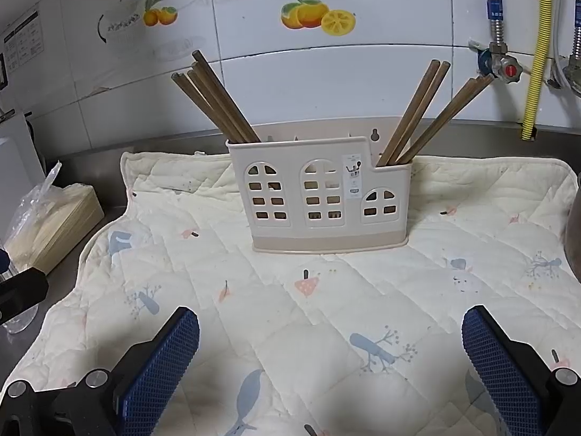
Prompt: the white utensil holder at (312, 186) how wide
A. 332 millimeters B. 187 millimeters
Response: B

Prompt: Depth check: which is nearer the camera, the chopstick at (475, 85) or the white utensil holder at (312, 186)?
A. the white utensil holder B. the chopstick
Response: B

